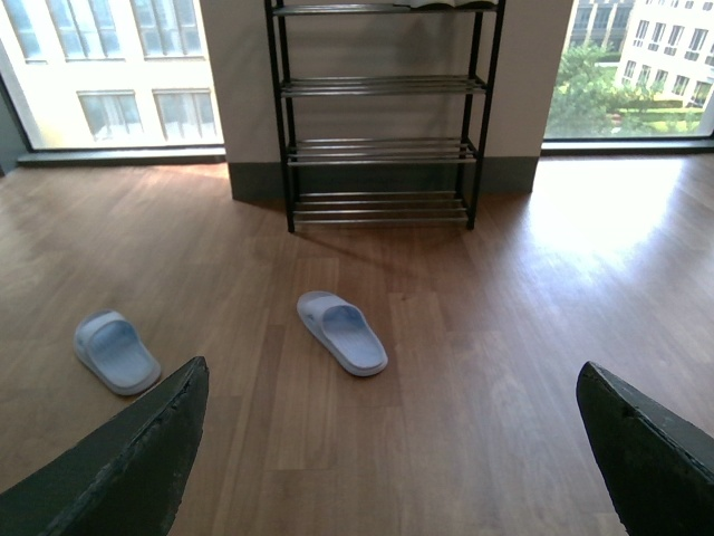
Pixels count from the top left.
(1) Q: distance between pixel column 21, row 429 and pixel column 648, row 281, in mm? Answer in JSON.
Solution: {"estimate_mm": 1287}
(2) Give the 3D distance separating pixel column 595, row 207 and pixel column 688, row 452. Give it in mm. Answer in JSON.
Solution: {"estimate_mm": 1526}
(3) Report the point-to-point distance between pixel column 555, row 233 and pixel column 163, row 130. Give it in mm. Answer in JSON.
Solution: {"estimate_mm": 1455}
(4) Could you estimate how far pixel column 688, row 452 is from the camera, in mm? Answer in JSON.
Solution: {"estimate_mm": 70}
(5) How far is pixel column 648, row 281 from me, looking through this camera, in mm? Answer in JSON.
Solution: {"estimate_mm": 1039}
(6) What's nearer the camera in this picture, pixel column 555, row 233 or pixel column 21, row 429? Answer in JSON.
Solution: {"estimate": "pixel column 21, row 429"}
